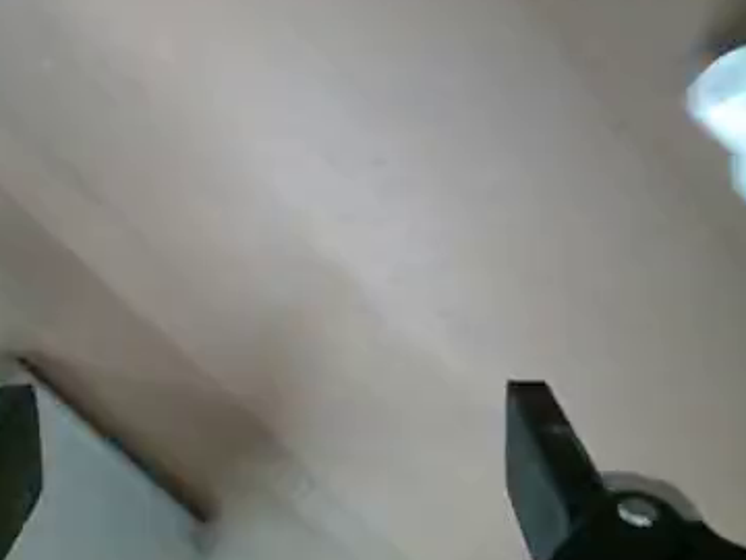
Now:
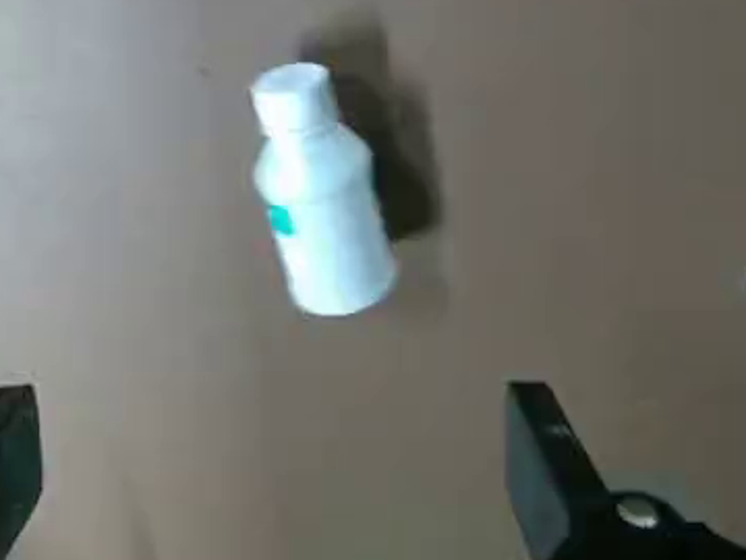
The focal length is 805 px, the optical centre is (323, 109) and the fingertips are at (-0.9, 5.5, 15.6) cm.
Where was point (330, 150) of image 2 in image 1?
out of view
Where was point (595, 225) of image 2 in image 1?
out of view
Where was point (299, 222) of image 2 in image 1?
out of view
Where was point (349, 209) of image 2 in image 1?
out of view
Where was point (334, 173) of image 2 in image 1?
out of view
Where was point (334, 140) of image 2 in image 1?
out of view
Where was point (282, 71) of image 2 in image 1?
[714, 76]
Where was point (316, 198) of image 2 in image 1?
out of view
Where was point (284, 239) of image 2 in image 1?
out of view
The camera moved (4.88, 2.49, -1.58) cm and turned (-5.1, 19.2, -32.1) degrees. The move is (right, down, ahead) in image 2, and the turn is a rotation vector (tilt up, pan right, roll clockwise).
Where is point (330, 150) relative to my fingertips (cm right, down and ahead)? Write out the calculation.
Same point in image 1: out of view, so can't triangulate
Estimated depth ≈ 31.7 cm
Right of the camera = (x − centre x) × depth / focal length = (330 − 323) × 31.7 / 805 = 0.3 cm
Down from the camera = (y − centre y) × depth / focal length = (150 − 109) × 31.7 / 805 = 1.6 cm
From the fingertips = (right, down, depth) − fingertips = (0.3, 1.6, 31.7) − (-0.9, 5.5, 15.6) = (1.2, -3.9, 16.1) cm
Would the fingertips close on that exact spot? no
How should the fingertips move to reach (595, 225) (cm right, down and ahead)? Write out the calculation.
Same point in image 1: out of view, so can't triangulate
Estimated depth ≈ 35.8 cm
Right of the camera = (x − centre x) × depth / focal length = (595 − 323) × 35.8 / 805 = 12.1 cm
Down from the camera = (y − centre y) × depth / focal length = (225 − 109) × 35.8 / 805 = 5.2 cm
From the fingertips = (right, down, depth) − fingertips = (12.1, 5.2, 35.8) − (-0.9, 5.5, 15.6) = (13.0, -0.3, 20.2) cm
Would the fingertips close on that exact spot? no
